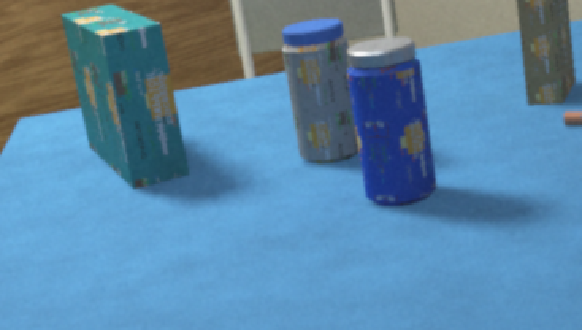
Quick one: depth of the surface at 305,159 in millimetres? Just the number.
1188
Quick one: depth of the box at 126,94 in millimetres? Just the number.
1175
Quick one: depth of the surface at 118,57 in millimetres? Just the number.
1164
Quick one: depth of the surface at 99,153 in millimetres? Just the number.
1342
Quick one: depth of the surface at 368,218 in millimetres? Just the number.
1006
Quick one: depth of the jar at 321,91 in millimetres? Just the number.
1150
Say the depth of the surface at 565,42. Measure in millimetres. Just the number.
1277
What's the camera's distance to the surface at 275,324 in millimetres? Just the number.
829
